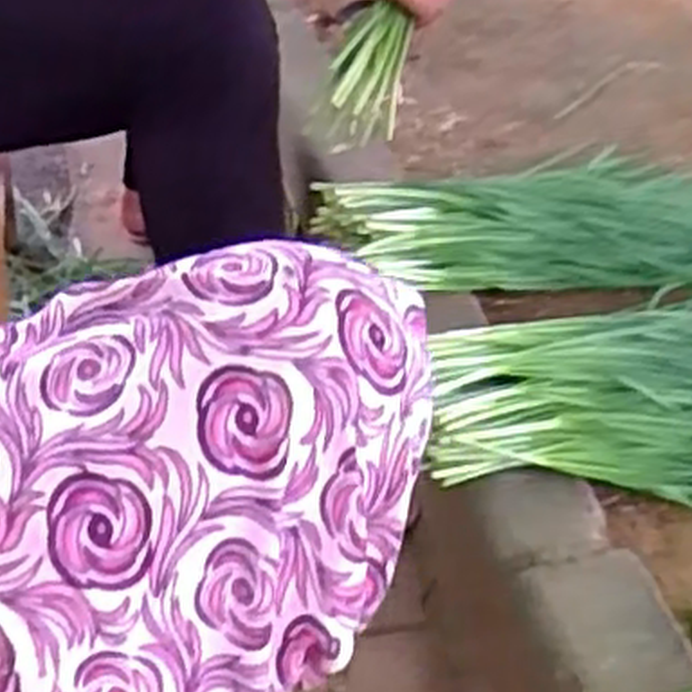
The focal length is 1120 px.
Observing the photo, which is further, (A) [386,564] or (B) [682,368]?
(B) [682,368]

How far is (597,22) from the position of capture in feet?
4.846

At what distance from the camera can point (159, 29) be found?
2.481 ft

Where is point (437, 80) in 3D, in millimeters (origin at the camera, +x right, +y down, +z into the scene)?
(113, -332, 1399)

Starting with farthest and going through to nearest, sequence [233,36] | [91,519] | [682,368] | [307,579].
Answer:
[682,368], [233,36], [307,579], [91,519]

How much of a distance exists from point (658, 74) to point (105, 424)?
3.994ft

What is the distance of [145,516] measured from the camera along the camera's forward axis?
0.307 meters

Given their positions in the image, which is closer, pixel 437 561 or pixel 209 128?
pixel 209 128

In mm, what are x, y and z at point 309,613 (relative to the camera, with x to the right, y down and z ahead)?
(-11, 80, 336)

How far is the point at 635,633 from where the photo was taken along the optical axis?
2.395 ft

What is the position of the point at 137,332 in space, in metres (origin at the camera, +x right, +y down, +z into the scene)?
(-0.063, -0.004, 0.335)

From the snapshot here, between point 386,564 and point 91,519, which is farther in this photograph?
point 386,564

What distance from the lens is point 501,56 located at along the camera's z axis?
4.555 ft

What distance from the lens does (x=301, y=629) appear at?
1.100 feet

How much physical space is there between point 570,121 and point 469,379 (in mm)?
594

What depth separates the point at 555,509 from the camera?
0.802 meters

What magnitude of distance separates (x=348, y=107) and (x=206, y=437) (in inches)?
22.96

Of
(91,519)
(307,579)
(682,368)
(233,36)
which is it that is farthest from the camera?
(682,368)

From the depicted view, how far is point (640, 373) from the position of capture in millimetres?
847

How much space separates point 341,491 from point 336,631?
44 millimetres

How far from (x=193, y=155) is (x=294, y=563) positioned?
1.797ft

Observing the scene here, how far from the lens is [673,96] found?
1.355m

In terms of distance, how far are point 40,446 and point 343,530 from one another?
9.1 centimetres
